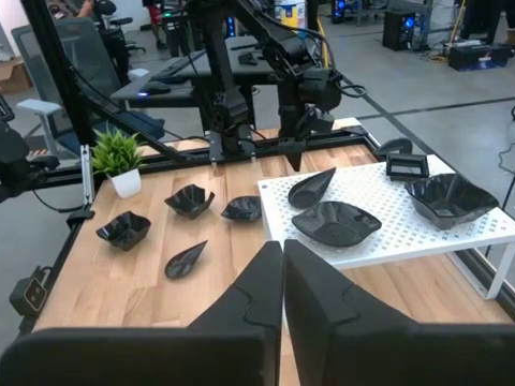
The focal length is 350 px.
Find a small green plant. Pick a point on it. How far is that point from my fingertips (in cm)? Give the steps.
Where the fingertips would meet: pixel (283, 254), depth: about 10.9 cm
Small green plant: pixel (116, 160), depth: about 78.8 cm
Forward = object depth - fingertip depth = 78.8 - 10.9 = 67.9 cm
Right of the fingertips: about -31.3 cm
Down from the fingertips: about -9.6 cm
Straight-line distance = sqrt(forward^2 + right^2 + down^2) = sqrt(67.9^2 + (-31.3)^2 + (-9.6)^2) = 75.4 cm
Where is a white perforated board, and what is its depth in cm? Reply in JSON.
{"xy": [407, 239], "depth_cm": 44.6}
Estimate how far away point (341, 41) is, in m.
5.464
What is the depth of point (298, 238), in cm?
46.7
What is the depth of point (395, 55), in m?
4.616
